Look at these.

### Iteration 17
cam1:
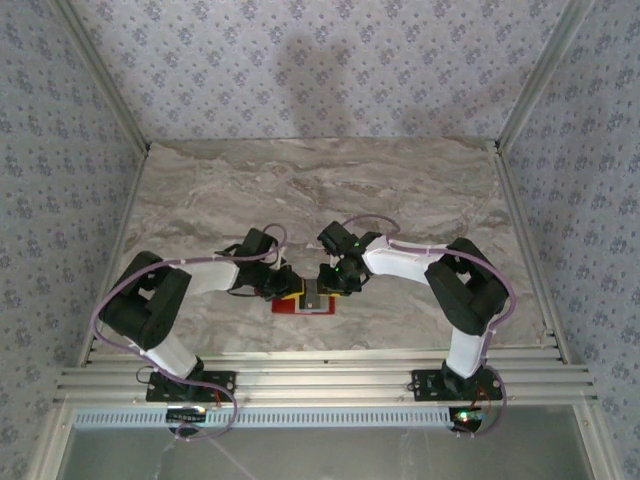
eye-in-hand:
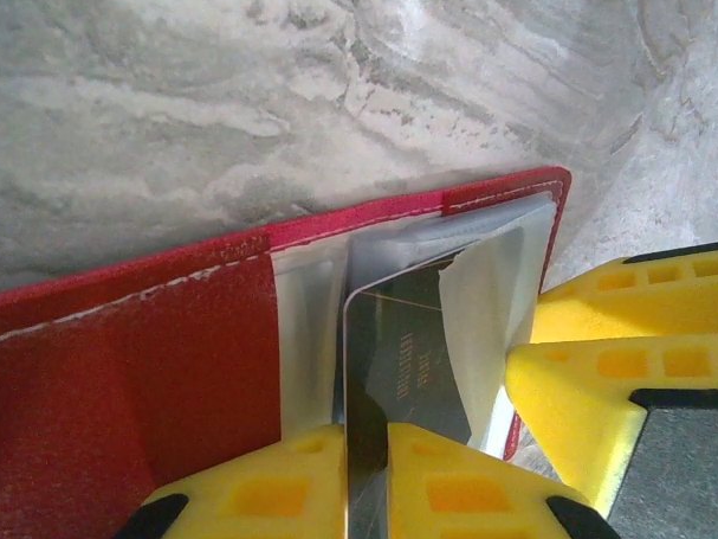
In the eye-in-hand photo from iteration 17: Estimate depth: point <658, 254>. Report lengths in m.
0.138
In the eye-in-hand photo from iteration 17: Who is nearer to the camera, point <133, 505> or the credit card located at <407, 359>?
point <133, 505>

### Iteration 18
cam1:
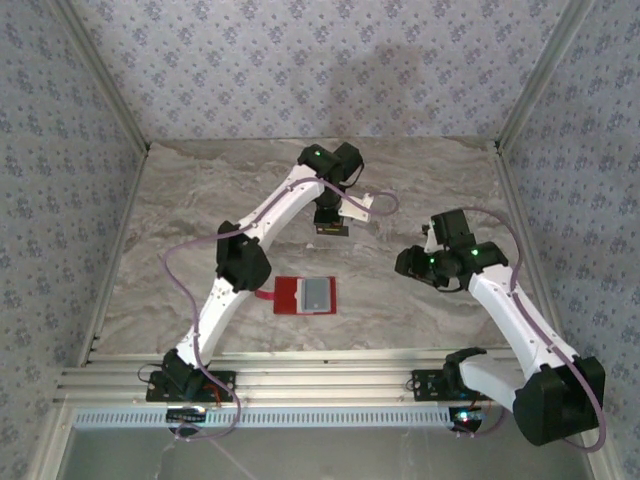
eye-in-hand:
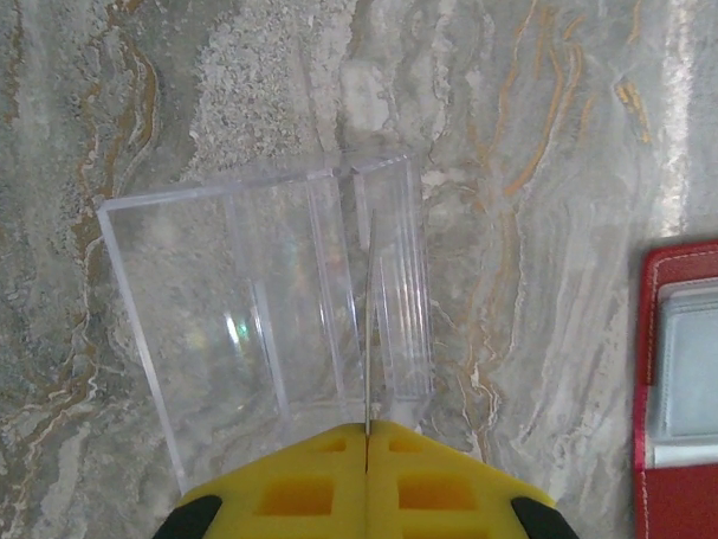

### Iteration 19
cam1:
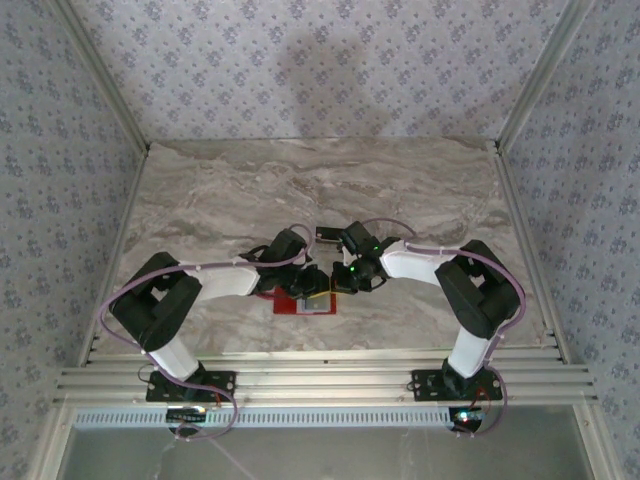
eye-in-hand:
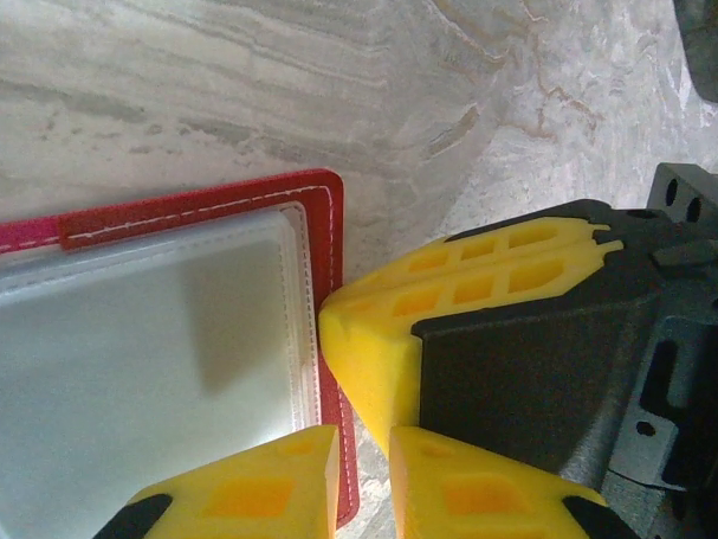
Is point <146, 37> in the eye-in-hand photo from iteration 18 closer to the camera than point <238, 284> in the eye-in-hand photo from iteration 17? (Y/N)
N.
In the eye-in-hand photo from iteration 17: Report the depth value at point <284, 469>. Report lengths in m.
0.070
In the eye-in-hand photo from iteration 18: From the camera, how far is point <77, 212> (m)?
0.185
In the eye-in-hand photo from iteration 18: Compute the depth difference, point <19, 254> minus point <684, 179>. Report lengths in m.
0.028
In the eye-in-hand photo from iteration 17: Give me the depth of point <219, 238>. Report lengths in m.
0.065
